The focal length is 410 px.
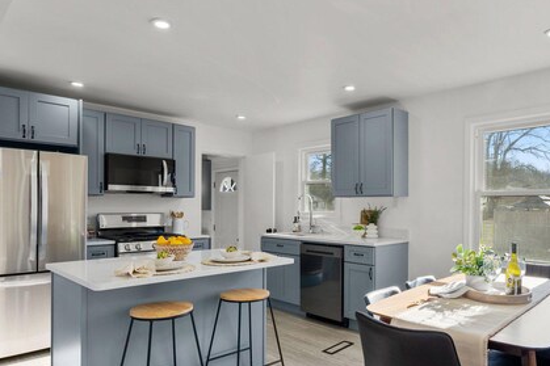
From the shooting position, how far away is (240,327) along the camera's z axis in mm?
2986

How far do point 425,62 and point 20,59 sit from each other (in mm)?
3383

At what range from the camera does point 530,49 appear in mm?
3007

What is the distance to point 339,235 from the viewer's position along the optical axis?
519 centimetres

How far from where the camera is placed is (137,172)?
4.94 m

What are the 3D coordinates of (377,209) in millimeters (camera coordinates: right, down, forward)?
(1241, 318, 4777)

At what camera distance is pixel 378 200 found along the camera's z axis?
4.77 m

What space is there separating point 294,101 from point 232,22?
80.9 inches

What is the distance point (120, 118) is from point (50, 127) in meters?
0.78

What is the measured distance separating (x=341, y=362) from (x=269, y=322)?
1411 millimetres

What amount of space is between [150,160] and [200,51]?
2012 mm

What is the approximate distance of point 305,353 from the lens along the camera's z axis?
360cm

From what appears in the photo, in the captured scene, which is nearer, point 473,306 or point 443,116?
point 473,306

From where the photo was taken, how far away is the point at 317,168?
571 centimetres

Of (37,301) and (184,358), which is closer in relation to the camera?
(184,358)

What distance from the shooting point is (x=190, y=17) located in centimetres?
282

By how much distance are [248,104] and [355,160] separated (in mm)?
1441

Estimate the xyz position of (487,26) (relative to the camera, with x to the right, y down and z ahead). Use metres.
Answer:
(1.45, -1.06, 2.69)

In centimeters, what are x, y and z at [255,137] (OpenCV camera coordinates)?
(-28, -72, 666)

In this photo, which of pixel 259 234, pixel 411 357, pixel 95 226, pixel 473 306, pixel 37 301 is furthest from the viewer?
pixel 259 234

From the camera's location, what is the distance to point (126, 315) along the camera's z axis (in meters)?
2.49

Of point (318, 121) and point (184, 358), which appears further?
point (318, 121)

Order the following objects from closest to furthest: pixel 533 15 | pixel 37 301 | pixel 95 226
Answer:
pixel 533 15 < pixel 37 301 < pixel 95 226
